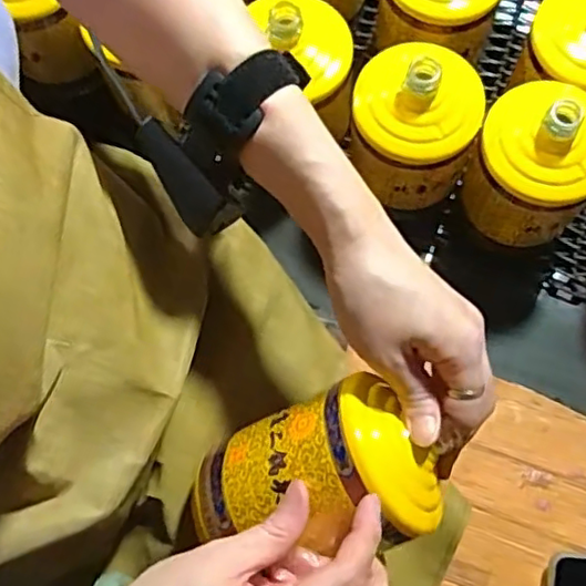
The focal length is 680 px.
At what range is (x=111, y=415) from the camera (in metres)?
0.38

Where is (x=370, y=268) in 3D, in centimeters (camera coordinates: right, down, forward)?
(4.0, -1.2, 34.5)

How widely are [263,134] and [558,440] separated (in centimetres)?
38.9

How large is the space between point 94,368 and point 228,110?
155 mm

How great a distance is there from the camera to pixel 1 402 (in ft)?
0.77

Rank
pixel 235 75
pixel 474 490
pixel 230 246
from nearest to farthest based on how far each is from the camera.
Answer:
pixel 235 75, pixel 230 246, pixel 474 490

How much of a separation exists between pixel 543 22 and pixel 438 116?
0.430ft

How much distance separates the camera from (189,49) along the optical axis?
1.139 feet

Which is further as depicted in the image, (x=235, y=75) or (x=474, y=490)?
(x=474, y=490)

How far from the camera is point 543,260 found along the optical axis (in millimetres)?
616

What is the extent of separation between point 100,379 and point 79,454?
42 mm

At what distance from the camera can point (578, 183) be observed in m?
0.49

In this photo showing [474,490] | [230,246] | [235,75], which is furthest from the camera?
[474,490]

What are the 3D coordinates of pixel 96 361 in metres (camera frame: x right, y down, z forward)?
(-0.106, 0.038, 0.375)

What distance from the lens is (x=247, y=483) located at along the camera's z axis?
1.249 ft

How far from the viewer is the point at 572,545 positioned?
0.55 metres

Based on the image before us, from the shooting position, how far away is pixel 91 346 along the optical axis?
1.224 ft

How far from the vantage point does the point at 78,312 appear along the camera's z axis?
37.0 cm

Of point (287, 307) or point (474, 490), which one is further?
point (474, 490)

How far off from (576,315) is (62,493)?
1.506 ft

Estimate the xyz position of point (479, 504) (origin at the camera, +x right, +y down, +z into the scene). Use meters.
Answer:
(0.158, 0.179, 0.561)

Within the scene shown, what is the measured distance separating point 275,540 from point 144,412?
0.346ft
